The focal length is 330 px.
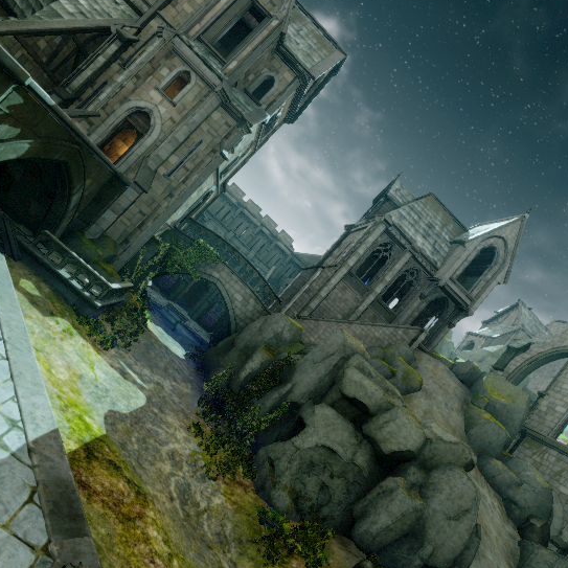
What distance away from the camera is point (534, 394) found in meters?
43.5

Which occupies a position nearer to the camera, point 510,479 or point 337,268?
point 510,479

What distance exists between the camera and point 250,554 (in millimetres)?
10331

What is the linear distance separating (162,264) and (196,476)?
47.5ft

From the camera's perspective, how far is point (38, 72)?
59.3ft

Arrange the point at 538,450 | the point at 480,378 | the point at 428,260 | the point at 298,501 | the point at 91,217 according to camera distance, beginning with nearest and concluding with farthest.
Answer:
1. the point at 298,501
2. the point at 91,217
3. the point at 538,450
4. the point at 480,378
5. the point at 428,260

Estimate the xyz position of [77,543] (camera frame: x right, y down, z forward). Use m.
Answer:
(-3.16, 3.97, 4.98)

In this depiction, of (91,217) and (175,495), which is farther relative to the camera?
(91,217)

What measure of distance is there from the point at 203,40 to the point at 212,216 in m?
22.8

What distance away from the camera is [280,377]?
19450mm

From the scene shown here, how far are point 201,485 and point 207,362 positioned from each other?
1185 cm

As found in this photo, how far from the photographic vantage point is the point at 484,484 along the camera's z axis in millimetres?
18066

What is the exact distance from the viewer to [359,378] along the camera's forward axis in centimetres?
1596

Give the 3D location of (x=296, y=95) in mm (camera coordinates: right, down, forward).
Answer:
(851, -13399, 23948)

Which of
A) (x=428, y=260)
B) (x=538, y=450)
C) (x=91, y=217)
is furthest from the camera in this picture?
(x=428, y=260)

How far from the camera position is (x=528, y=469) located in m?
19.9

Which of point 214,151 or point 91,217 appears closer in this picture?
point 91,217

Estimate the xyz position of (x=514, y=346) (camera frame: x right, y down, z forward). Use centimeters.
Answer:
(1925, 527, 2888)

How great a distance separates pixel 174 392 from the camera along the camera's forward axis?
54.8ft

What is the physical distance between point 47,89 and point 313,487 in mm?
25774

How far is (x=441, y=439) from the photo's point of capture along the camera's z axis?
45.7 feet

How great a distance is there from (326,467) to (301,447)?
1.37m

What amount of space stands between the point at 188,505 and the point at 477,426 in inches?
723
